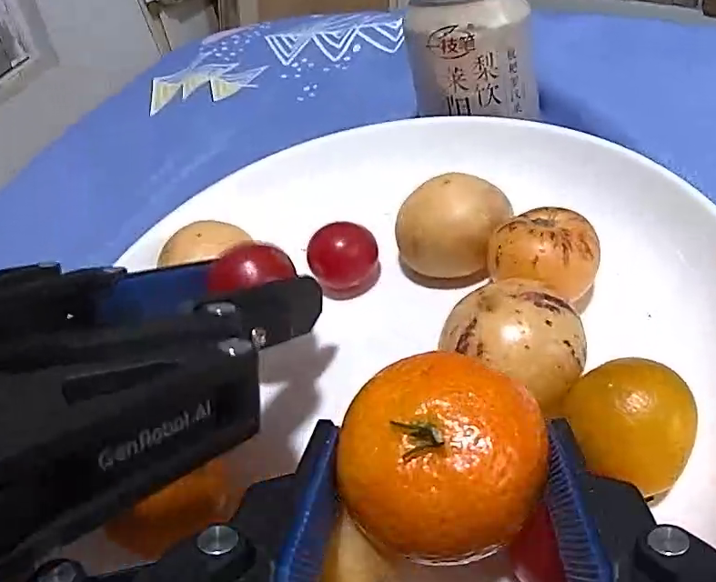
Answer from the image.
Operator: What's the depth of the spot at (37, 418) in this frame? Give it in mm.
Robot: Estimated at 73 millimetres.
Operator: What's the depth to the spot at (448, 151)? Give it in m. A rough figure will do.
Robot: It's about 0.25 metres away.
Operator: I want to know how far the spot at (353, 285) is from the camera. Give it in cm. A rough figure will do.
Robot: 22 centimetres from the camera.
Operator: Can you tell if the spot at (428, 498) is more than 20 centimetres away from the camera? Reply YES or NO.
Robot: NO
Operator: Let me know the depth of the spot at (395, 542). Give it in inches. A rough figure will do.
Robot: Around 4 inches.
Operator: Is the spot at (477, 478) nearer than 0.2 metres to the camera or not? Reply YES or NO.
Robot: YES
